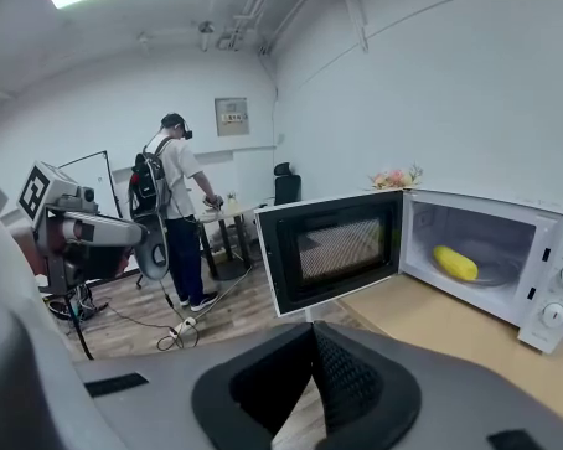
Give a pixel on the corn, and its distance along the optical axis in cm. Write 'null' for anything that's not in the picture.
(455, 263), 30 centimetres
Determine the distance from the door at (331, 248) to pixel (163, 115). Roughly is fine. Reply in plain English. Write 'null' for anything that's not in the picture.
roughly 287 centimetres
